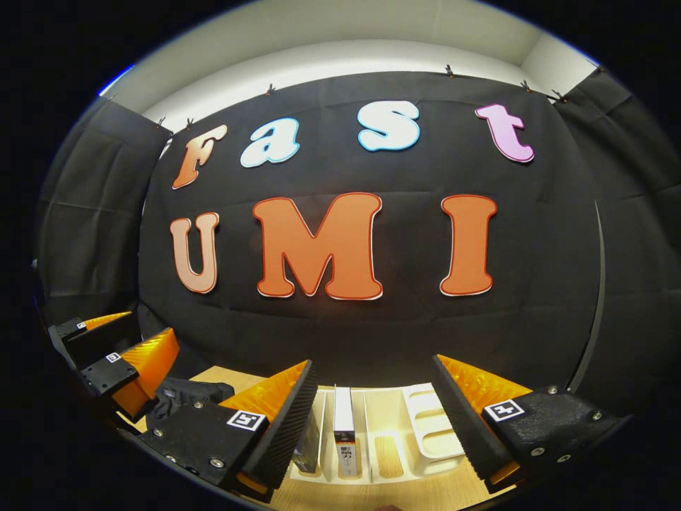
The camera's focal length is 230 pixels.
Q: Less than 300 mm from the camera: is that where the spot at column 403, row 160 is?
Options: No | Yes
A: No
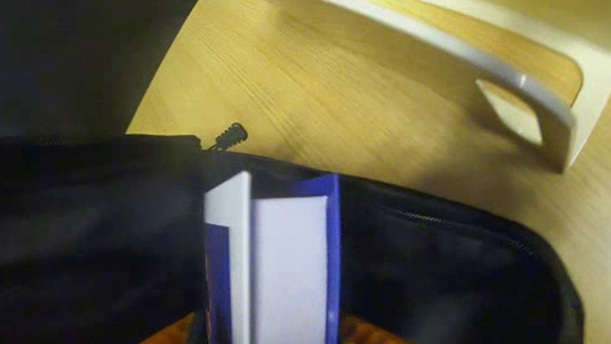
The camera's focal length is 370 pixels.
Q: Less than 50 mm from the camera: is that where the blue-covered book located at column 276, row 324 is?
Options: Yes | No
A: No
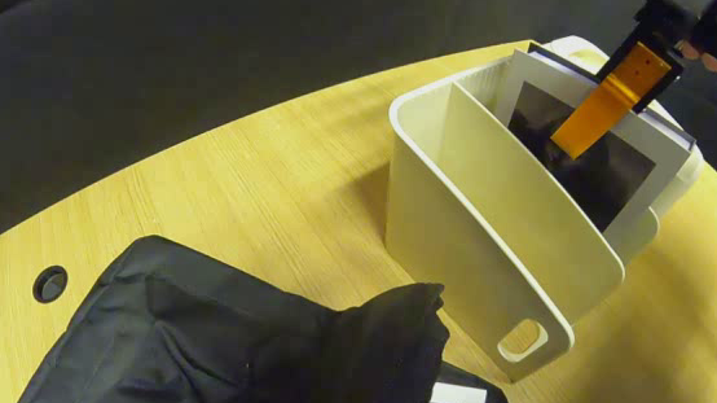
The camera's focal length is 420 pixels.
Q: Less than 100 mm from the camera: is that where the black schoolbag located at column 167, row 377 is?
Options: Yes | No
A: No
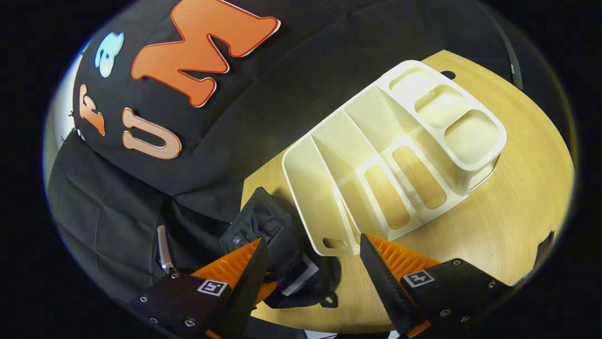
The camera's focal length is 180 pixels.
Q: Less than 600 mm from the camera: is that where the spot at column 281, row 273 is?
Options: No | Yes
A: Yes
